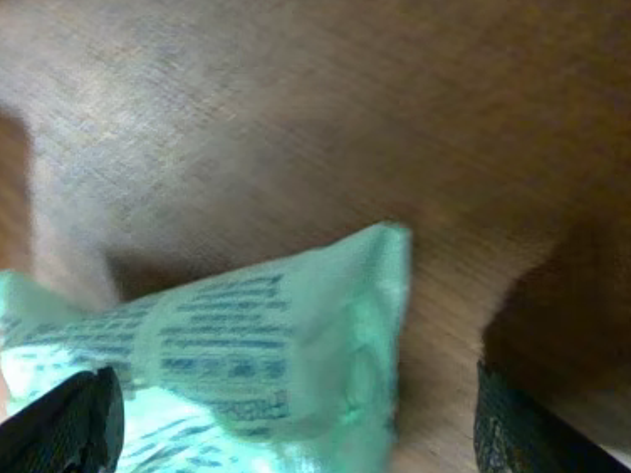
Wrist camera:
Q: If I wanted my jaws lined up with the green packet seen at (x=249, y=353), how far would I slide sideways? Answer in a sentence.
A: The left/right displacement of the green packet seen at (x=249, y=353) relative to the tool tip is 6 mm to the left.
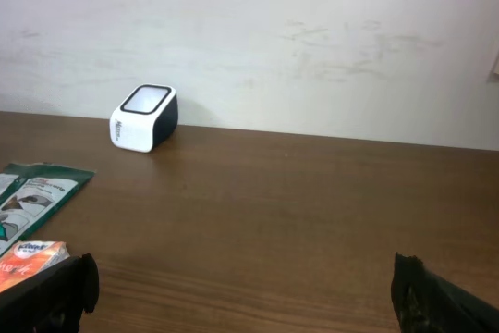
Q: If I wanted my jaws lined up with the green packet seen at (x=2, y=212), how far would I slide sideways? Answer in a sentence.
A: The left/right displacement of the green packet seen at (x=2, y=212) relative to the tool tip is 280 mm to the left.
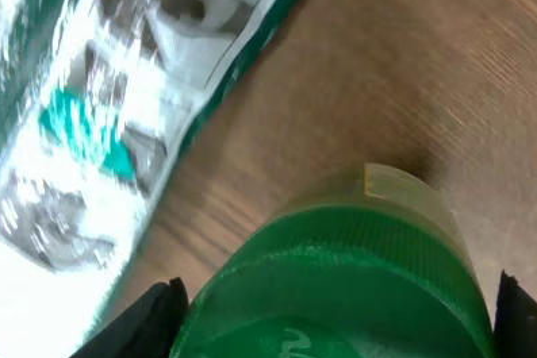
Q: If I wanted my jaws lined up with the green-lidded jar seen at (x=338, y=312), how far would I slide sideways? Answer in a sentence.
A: The left/right displacement of the green-lidded jar seen at (x=338, y=312) relative to the tool tip is 2 mm to the right.
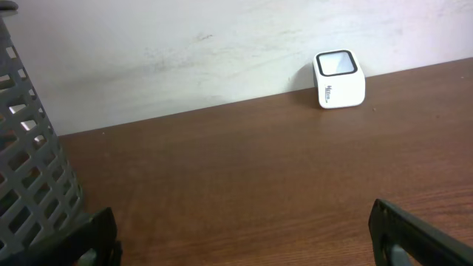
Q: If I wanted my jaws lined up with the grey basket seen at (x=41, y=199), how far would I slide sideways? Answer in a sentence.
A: The left/right displacement of the grey basket seen at (x=41, y=199) relative to the tool tip is 211 mm to the left.
